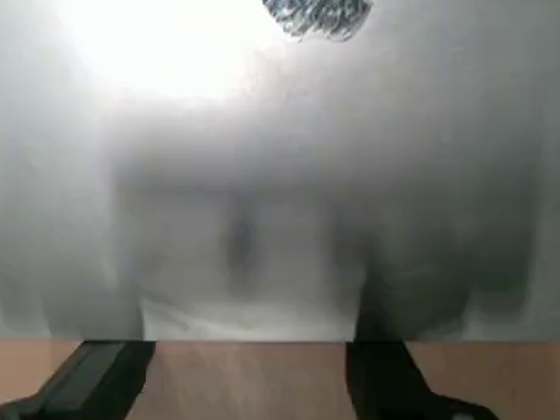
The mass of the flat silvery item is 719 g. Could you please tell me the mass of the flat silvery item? 719 g
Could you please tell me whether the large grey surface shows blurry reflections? Yes, blurry dark and light reflections can be seen on it.
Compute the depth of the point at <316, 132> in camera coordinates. 11.3 centimetres.
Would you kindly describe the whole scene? A smooth, silvery flat surface fills most of the view, with a bright glare at the upper left and blurry dark reflections across it. A crumpled, shiny silvery object is partly visible at the top edge. Below the surface's straight edge is a brownish area, with two black gripper fingers reaching in from the bottom.
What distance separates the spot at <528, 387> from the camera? 14.6 centimetres.
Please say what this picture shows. The picture shows a shiny silver-grey surface with a crumpled, silvery object at the top edge and two black gripper fingers at the bottom.
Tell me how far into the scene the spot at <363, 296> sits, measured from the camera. 12.8 centimetres.
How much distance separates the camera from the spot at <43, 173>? 11.9 centimetres.
